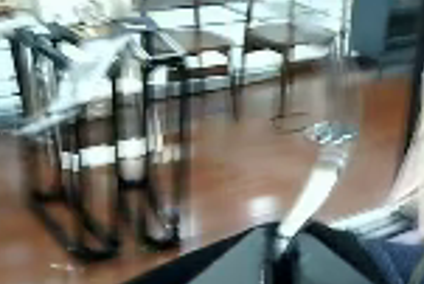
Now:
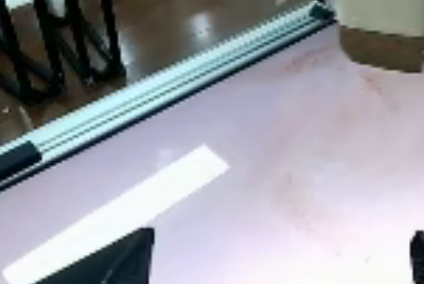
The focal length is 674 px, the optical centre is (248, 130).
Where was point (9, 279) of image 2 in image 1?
out of view
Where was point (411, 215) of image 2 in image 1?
out of view
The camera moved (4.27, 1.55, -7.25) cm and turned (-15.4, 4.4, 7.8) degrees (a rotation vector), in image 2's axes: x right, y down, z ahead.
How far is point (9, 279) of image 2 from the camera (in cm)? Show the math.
Same point in image 1: out of view, so can't triangulate
Depth by eye: about 87.4 cm
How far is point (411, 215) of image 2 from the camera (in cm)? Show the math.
Same point in image 1: out of view, so can't triangulate
Depth by eye: about 93.0 cm
